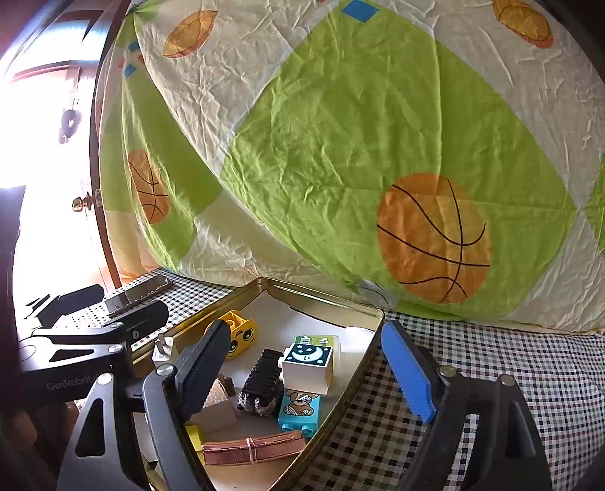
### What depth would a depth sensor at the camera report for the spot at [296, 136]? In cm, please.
25.1

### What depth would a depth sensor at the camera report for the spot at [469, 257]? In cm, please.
22.6

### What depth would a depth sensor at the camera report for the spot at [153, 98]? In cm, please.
31.3

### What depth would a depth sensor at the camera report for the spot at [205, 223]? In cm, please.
36.8

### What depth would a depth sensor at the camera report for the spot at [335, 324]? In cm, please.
30.7

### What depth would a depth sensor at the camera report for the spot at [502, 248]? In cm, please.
20.5

